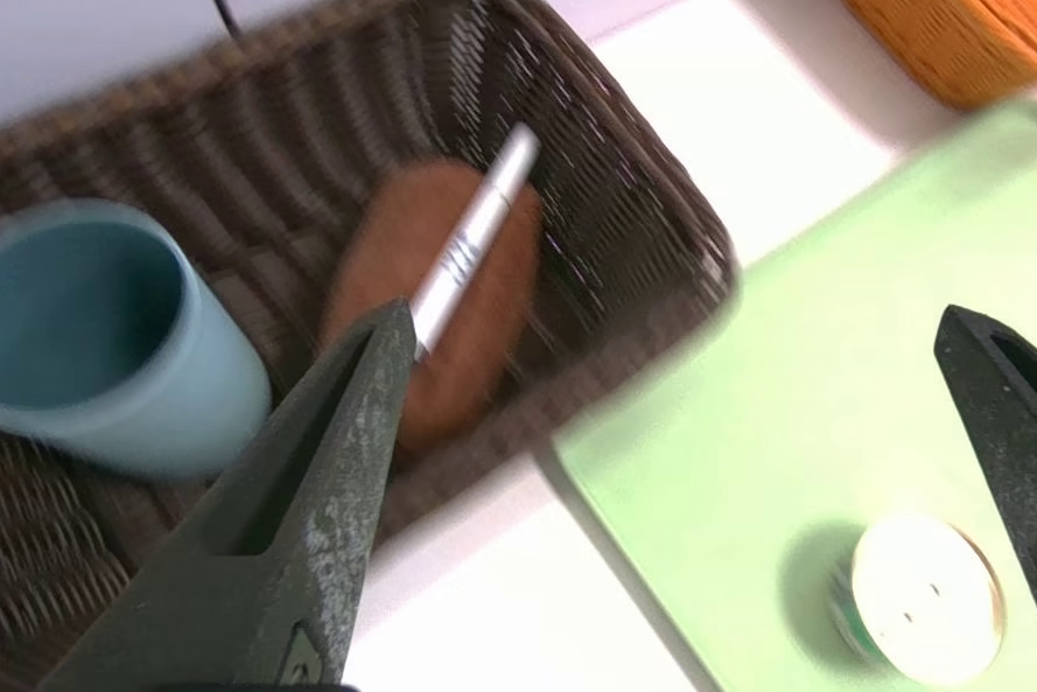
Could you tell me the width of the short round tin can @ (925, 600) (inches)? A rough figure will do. 3 in
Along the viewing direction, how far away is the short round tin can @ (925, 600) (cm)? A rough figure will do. 32 cm
